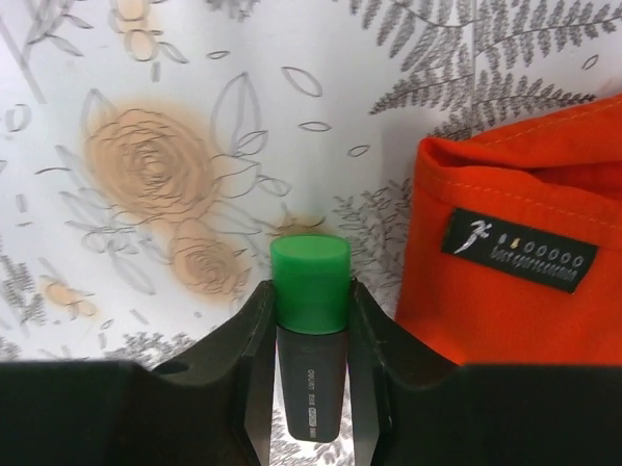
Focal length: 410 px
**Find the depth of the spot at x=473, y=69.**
Close to 11.0 centimeters.

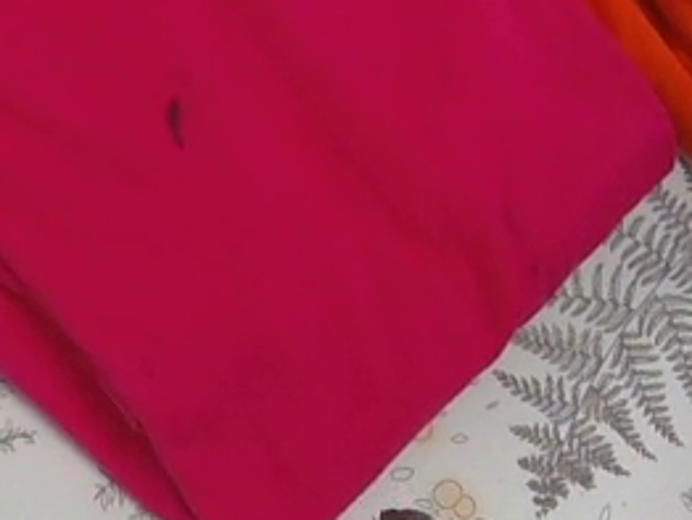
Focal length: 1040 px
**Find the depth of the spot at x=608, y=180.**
Close to 40.6 centimeters.

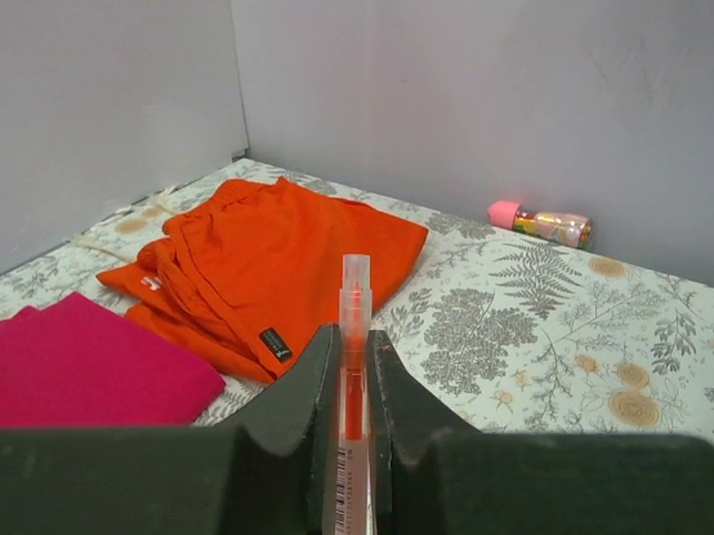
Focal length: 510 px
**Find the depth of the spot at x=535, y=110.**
Close to 61.0 centimeters.

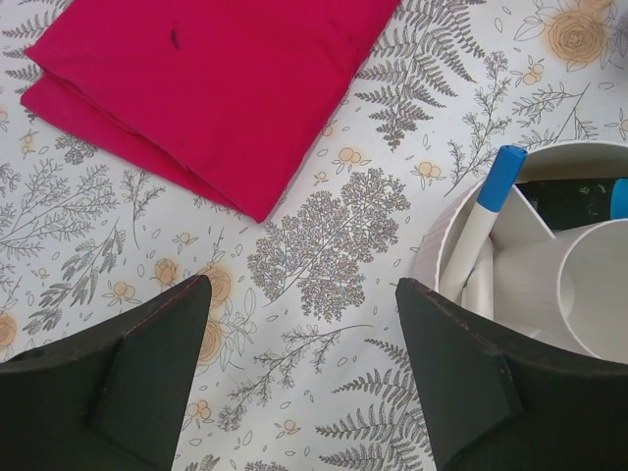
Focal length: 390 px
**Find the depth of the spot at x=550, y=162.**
Close to 20.5 centimeters.

